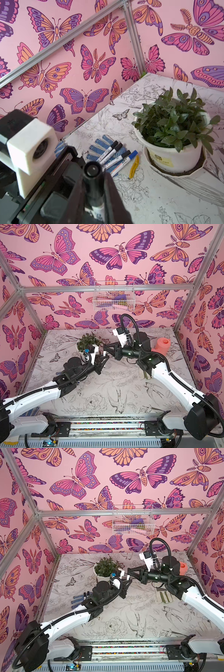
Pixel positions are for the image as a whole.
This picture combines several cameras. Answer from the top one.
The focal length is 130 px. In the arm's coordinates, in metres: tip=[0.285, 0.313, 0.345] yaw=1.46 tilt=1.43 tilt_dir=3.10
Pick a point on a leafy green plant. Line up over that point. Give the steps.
Leafy green plant: at (171, 120)
Spot straight below the gripper: (92, 181)
Gap right in the picture ≈ 0.114 m
Gap up in the picture ≈ 0.148 m
Picture right, in the arm's axes = (cos(yaw), sin(yaw)) = (cos(1.46), sin(1.46)) = (0.111, 0.994)
Picture up, in the arm's axes = (-sin(yaw), cos(yaw)) = (-0.994, 0.111)
Move = gap right × picture right + gap up × picture up = 0.114 × (0.111, 0.994) + 0.148 × (-0.994, 0.111) = (-0.134, 0.130) m
Target = tip + move = (0.285, 0.313) + (-0.134, 0.130) = (0.151, 0.443) m
Distance to move = √((-0.134)² + 0.130²) = 0.187 m
Lined up already (within 0.02 m)? 0.187 ≥ 0.02, so no
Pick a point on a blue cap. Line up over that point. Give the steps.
Blue cap: at (133, 155)
Spot straight below the gripper: (92, 181)
Gap right in the picture ≈ 0.002 m
Gap up in the picture ≈ 0.217 m
Picture right, in the arm's axes = (cos(yaw), sin(yaw)) = (cos(1.46), sin(1.46)) = (0.111, 0.994)
Picture up, in the arm's axes = (-sin(yaw), cos(yaw)) = (-0.994, 0.111)
Move = gap right × picture right + gap up × picture up = 0.002 × (0.111, 0.994) + 0.217 × (-0.994, 0.111) = (-0.215, 0.026) m
Target = tip + move = (0.285, 0.313) + (-0.215, 0.026) = (0.070, 0.339) m
Distance to move = √((-0.215)² + 0.026²) = 0.217 m
Lined up already (within 0.02 m)? 0.217 ≥ 0.02, so no
